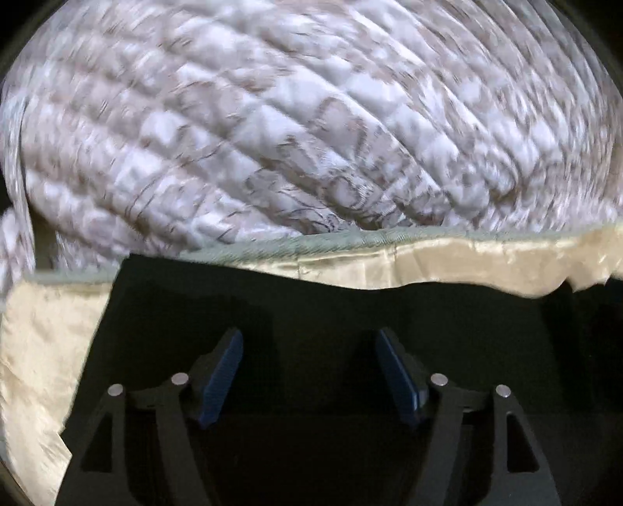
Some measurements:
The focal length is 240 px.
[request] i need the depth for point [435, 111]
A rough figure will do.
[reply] 0.12 m, roughly.
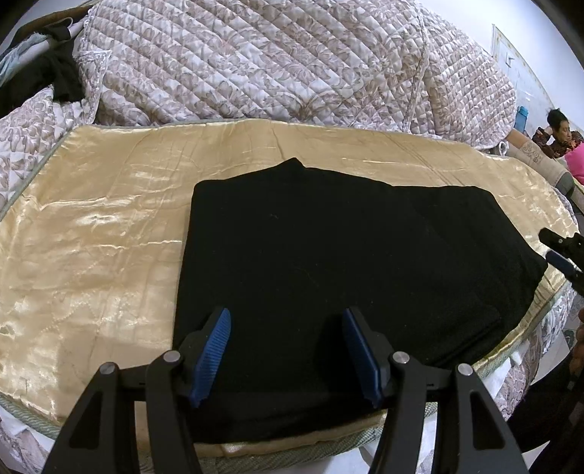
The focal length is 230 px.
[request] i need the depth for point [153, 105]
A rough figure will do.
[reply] 0.36 m, roughly.
